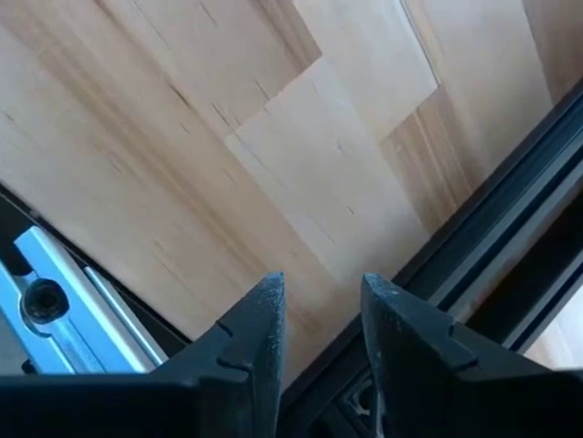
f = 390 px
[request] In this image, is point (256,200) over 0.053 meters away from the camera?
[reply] Yes
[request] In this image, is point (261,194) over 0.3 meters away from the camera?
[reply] No
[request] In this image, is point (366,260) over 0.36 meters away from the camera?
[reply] No
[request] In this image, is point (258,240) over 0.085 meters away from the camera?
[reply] Yes
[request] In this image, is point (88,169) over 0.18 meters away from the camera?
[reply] No
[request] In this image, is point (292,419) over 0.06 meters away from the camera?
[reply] Yes
